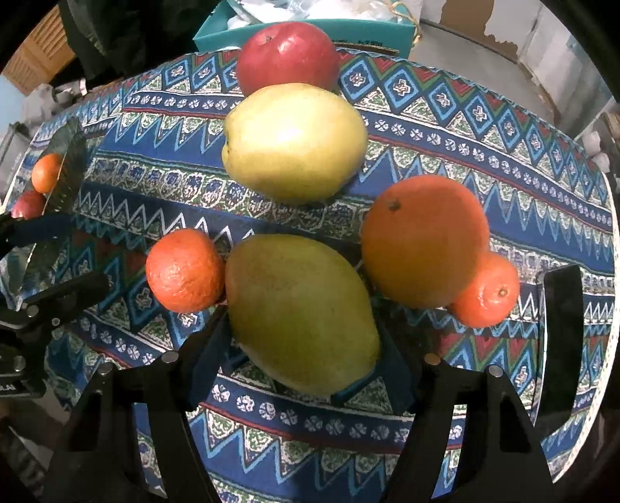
(1) Looking at this photo, what's the depth of the point at (108, 314)? In mm, please.
Solution: approximately 130 mm
(2) What's the range from the camera to the point at (496, 251)? In mm, please.
Solution: approximately 129 mm
(3) For this photo, is the point at (460, 334) or the point at (213, 353) closer to the camera?
Solution: the point at (213, 353)
(4) How far back from the lens is the point at (294, 128)? In mm, please.
Solution: approximately 96 mm
(5) how far is the point at (496, 251) from the point at (460, 334) in real life
In mm, please.
Solution: approximately 66 mm
(6) Let me know whether the point at (202, 259) is farther from the camera than 200 mm. Yes or no?
Solution: no
(7) How much is the distance from the point at (213, 353) to the point at (108, 314)? In mm, please.
Solution: approximately 114 mm
(8) Give me the direct distance from the point at (273, 301) to the point at (202, 259). In mm, please.
Solution: approximately 45 mm
